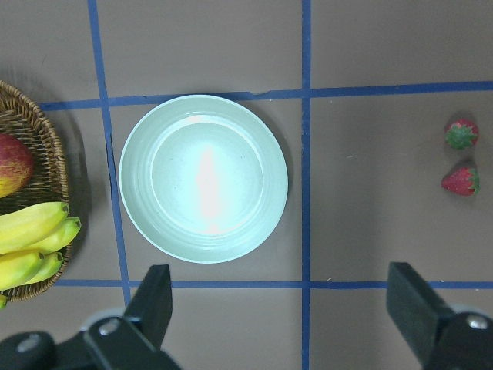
### The plate at [204, 178]: how wide? Measure in mm. A rough figure will do. Don't use digits.
One hundred ninety-seven millimetres

### What's the range from the camera to the plate at [204, 178]? Measure in mm. A rough figure will do. Don't use digits.
Four hundred thirty-three millimetres

### Checking: how far is the basket at [45, 153] from my camera right now? Measure in mm. A rough figure will do. Don't use digits.
Four hundred thirty-eight millimetres

